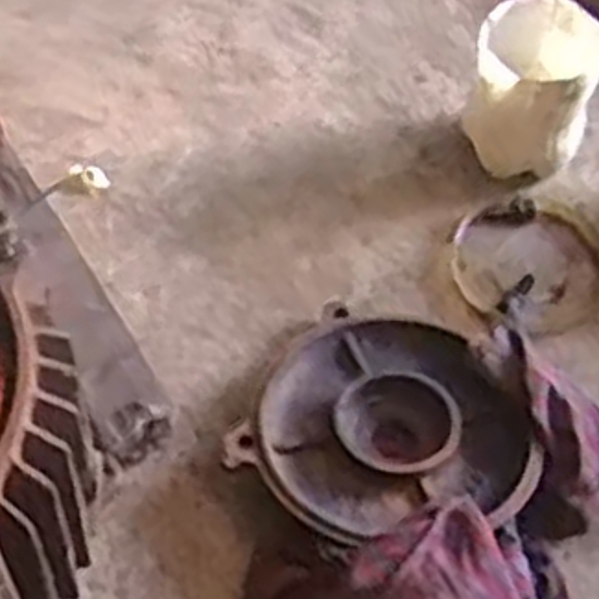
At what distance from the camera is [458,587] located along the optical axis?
68.3 cm

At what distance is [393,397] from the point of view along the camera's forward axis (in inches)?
30.57

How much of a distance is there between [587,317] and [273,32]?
0.364m

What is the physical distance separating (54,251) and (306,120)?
25.7 cm

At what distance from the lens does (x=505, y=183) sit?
93.7 cm

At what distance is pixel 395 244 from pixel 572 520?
24.4 cm

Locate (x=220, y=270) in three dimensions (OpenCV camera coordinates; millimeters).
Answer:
(-59, -22, 879)

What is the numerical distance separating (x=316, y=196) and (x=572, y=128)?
207 millimetres

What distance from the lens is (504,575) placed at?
0.701 metres

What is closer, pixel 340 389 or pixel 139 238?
pixel 340 389

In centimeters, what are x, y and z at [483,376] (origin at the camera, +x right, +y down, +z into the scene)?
(12.2, 5.1, 79.1)

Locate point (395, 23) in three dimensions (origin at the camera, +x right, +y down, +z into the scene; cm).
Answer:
(8.5, -24.5, 103.1)

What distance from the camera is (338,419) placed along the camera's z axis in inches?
30.33

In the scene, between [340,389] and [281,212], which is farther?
[281,212]

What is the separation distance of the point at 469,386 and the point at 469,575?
0.139 metres

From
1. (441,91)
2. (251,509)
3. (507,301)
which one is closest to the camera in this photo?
(251,509)

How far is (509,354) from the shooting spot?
0.801 meters

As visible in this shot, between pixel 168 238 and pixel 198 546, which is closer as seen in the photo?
pixel 198 546

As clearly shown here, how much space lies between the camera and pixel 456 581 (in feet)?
2.243

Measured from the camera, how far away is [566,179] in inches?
36.97

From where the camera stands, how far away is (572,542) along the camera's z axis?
30.06 inches

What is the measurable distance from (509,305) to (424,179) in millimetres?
140

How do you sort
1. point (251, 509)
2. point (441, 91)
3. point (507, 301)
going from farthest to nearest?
point (441, 91) > point (507, 301) > point (251, 509)
